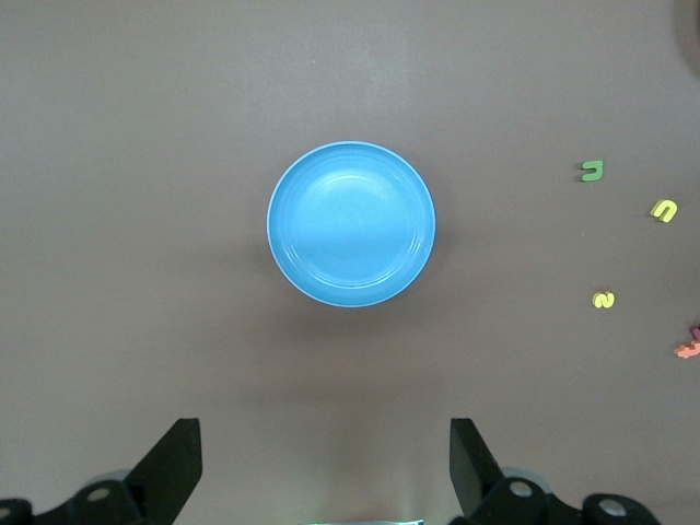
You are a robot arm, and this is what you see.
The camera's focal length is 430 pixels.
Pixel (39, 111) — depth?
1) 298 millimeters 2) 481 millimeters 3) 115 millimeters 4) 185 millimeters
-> 2) 481 millimeters
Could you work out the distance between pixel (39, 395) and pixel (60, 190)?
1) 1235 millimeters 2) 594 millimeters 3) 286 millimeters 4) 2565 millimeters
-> 3) 286 millimeters
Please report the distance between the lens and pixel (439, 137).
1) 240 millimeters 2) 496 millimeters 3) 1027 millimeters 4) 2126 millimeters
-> 2) 496 millimeters
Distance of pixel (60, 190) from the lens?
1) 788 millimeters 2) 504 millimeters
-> 2) 504 millimeters
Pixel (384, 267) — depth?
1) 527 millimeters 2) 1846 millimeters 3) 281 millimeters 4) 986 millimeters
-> 1) 527 millimeters
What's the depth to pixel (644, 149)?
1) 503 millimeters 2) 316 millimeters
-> 1) 503 millimeters
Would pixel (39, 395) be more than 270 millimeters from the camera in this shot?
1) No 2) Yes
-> 2) Yes
